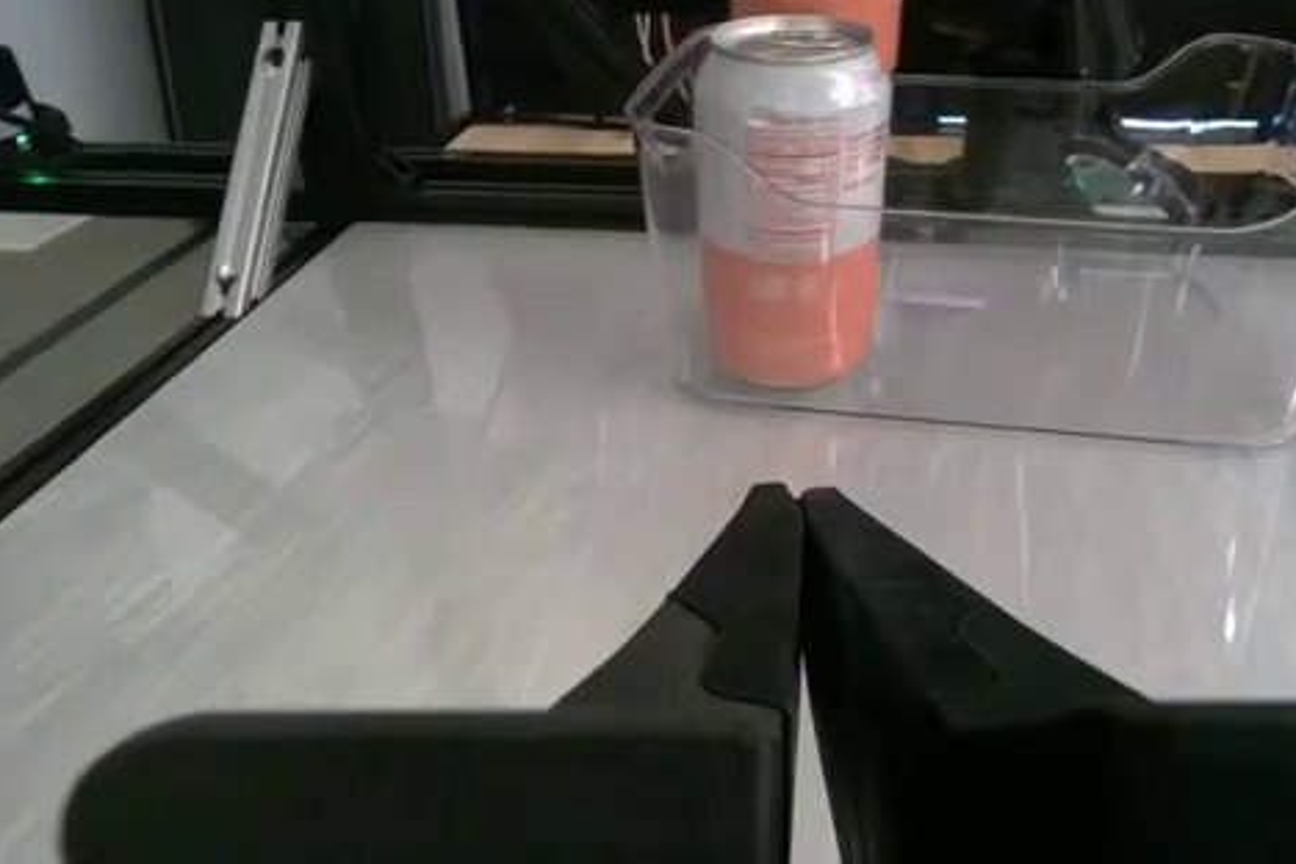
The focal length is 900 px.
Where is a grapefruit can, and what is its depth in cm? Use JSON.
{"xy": [793, 92], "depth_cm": 26.9}
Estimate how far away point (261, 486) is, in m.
0.299
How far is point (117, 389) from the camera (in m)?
0.353
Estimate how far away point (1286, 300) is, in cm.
27.4
